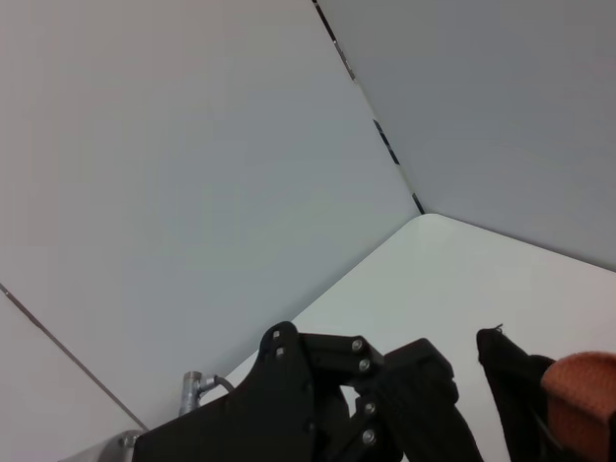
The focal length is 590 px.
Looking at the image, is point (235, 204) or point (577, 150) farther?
point (235, 204)

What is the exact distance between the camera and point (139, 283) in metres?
0.61

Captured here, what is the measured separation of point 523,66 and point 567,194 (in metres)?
0.12

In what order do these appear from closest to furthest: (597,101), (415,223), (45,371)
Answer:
1. (597,101)
2. (45,371)
3. (415,223)

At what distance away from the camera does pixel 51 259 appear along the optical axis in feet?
1.87

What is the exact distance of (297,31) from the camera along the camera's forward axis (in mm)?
616

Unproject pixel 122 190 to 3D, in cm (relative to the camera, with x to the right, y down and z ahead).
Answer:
(-17.8, -3.9, 57.9)

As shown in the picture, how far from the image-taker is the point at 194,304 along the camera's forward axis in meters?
0.64

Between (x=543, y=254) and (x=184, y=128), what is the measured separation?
361 mm

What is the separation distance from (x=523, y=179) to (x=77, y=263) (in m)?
0.42

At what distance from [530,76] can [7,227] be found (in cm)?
45.5

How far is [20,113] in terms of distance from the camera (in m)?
0.52

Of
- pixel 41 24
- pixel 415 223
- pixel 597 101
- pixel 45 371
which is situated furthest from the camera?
pixel 415 223

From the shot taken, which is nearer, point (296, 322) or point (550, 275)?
point (550, 275)

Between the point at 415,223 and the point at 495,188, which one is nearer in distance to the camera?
the point at 495,188

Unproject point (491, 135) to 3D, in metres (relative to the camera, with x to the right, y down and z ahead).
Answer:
(0.154, -0.080, 0.502)

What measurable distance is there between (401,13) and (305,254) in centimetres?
29.1

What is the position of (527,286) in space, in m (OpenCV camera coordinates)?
(0.194, 0.049, 0.528)

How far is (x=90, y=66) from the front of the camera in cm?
53.7

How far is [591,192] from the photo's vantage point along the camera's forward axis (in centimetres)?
44.4

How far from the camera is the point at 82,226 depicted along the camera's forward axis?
572mm

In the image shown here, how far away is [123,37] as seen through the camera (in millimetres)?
543
